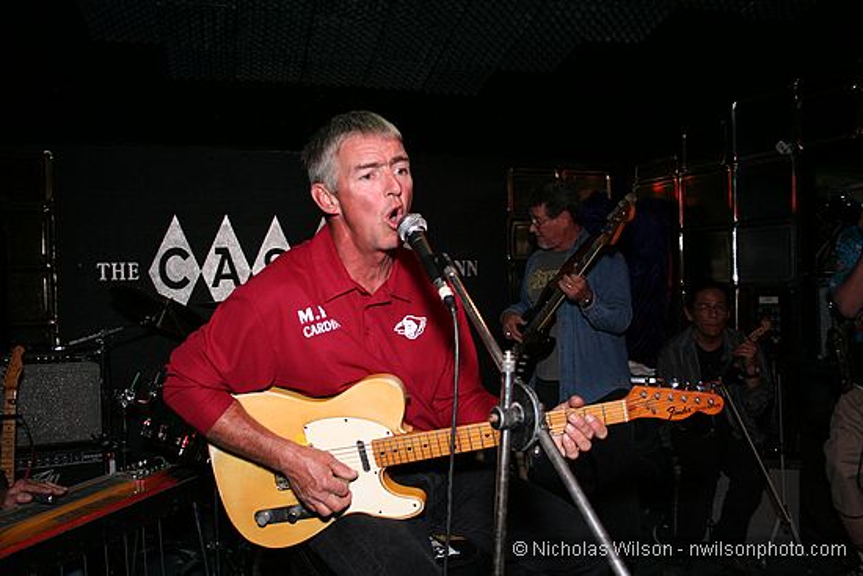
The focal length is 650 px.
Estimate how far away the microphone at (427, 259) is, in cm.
169.0
